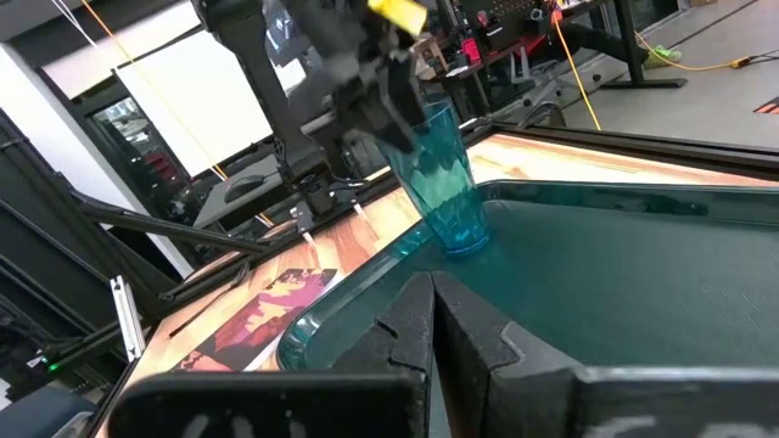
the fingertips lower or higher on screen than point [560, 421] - higher
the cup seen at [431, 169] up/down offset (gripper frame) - down: 0.037 m
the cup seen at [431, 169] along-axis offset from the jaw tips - 0.289 m
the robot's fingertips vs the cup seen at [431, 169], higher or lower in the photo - lower
